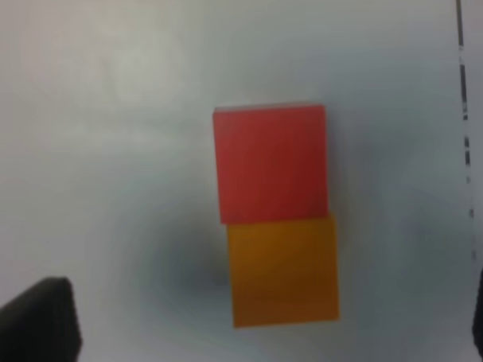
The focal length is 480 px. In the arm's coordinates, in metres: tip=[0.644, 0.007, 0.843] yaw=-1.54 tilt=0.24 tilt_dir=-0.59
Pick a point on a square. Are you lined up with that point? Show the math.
Square: pixel (283, 270)
Spot straight below the gripper: (244, 230)
Offset right in the image ≈ 0.014 m
Offset up in the image ≈ -0.014 m
Image right, in the arm's axes = (cos(yaw), sin(yaw)) = (cos(-1.54), sin(-1.54)) = (0.031, -1.000)
Image up, in the arm's axes = (-sin(yaw), cos(yaw)) = (1.000, 0.031)
Move = offset right · image right + offset up · image up = 0.014 · (0.031, -1.000) + (-0.014) · (1.000, 0.031) = (-0.014, -0.014) m
Target = tip + move = (0.644, 0.007) + (-0.014, -0.014) = (0.630, -0.007) m
Distance to move = √((-0.014)² + (-0.014)²) = 0.01980 m
Lined up (within 0.02 m)? 0.01980 < 0.02, so yes
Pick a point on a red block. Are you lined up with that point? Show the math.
Red block: pixel (271, 158)
Spot straight below the gripper: (244, 230)
Offset right in the image ≈ 0.011 m
Offset up in the image ≈ 0.026 m
Image right, in the arm's axes = (cos(yaw), sin(yaw)) = (cos(-1.54), sin(-1.54)) = (0.031, -1.000)
Image up, in the arm's axes = (-sin(yaw), cos(yaw)) = (1.000, 0.031)
Move = offset right · image right + offset up · image up = 0.011 · (0.031, -1.000) + 0.026 · (1.000, 0.031) = (0.026, -0.010) m
Target = tip + move = (0.644, 0.007) + (0.026, -0.010) = (0.670, -0.003) m
Distance to move = √(0.026² + (-0.010)²) = 0.028 m
Lined up (within 0.02 m)? 0.028 ≥ 0.02, so no
